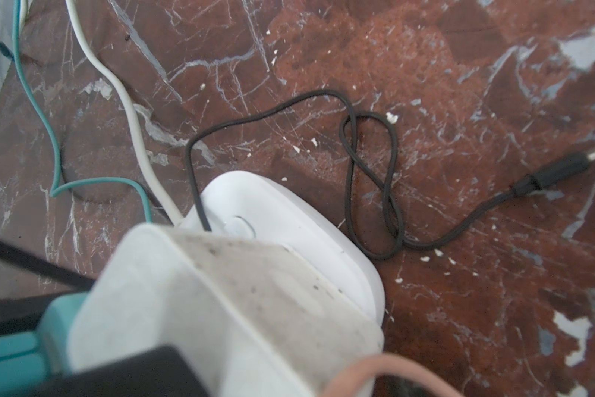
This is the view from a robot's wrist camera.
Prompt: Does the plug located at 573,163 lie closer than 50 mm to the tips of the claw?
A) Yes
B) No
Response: B)

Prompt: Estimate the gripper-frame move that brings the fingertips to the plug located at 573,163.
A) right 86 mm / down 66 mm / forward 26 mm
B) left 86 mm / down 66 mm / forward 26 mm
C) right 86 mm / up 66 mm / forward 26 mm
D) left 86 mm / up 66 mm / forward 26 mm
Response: C)

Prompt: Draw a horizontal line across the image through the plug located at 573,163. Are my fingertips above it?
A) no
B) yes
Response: A)

